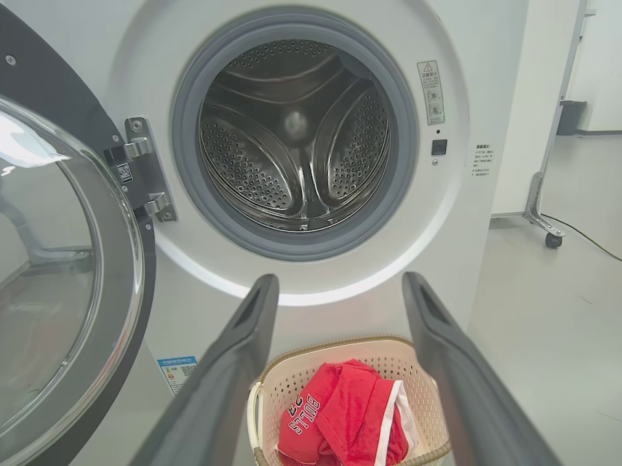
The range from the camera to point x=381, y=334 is 55.6 centimeters.
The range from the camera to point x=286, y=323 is 52.2 centimeters.
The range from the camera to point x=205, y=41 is 37.1 centimeters.
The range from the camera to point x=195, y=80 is 38.7 centimeters.
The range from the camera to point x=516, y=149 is 104.2 centimeters.
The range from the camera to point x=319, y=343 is 54.9 centimeters.
